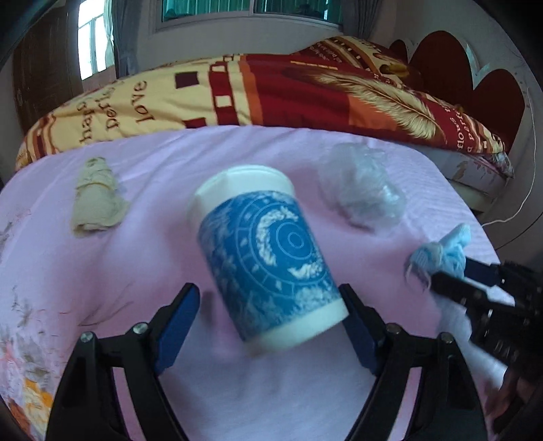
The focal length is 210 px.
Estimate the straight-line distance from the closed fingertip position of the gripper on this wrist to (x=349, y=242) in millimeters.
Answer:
80

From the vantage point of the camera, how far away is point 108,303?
0.115 m

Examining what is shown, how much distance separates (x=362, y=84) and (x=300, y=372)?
482 millimetres

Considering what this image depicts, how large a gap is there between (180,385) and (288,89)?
405 millimetres

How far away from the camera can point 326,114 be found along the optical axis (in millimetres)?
310

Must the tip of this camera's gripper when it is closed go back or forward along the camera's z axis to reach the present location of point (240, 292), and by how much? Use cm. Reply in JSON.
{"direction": "back", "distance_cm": 4.3}

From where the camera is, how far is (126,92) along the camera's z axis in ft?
0.909

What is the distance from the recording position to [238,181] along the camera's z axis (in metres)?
0.100

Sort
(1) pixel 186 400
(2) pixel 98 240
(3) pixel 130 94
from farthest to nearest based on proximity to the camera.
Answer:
1. (3) pixel 130 94
2. (2) pixel 98 240
3. (1) pixel 186 400

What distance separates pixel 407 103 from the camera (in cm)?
31.5

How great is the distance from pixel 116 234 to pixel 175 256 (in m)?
0.070

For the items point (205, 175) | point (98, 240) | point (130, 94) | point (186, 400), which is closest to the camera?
point (186, 400)

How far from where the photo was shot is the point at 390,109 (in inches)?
11.95

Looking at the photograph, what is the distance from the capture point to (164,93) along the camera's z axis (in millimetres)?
287

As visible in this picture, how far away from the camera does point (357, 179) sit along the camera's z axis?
0.151 metres

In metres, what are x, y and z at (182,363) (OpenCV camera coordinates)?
(-0.050, 0.078, 0.099)

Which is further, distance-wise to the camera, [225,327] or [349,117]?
[349,117]

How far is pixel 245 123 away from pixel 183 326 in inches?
12.96

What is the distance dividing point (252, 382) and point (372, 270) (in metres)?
0.117

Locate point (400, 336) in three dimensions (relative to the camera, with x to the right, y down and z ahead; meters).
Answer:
(0.054, 0.041, 0.062)

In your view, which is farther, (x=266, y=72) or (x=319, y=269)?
(x=266, y=72)

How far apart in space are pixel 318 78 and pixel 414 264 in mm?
364

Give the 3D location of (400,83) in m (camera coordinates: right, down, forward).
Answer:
(0.727, -0.796, 0.718)

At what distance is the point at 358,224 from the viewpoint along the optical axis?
0.169 meters

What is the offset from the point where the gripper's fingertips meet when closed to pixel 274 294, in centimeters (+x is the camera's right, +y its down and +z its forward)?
(0.4, -0.9, -4.8)

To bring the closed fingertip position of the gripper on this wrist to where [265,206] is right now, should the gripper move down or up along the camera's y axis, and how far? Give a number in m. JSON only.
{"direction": "up", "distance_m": 0.047}

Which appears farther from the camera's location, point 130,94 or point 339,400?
point 130,94
